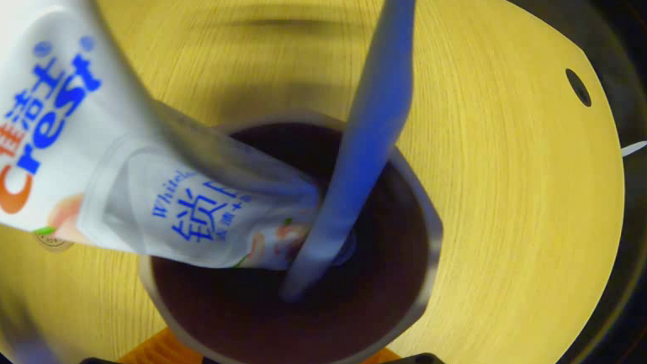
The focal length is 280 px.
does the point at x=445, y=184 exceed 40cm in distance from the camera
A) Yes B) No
B) No
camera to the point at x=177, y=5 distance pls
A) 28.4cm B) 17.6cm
B) 17.6cm
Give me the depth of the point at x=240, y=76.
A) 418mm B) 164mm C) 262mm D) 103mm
B) 164mm
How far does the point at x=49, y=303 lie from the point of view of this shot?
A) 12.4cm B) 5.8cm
A) 12.4cm
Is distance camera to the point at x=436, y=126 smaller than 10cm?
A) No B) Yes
A) No
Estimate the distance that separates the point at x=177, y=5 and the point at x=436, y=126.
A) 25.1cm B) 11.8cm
A) 25.1cm
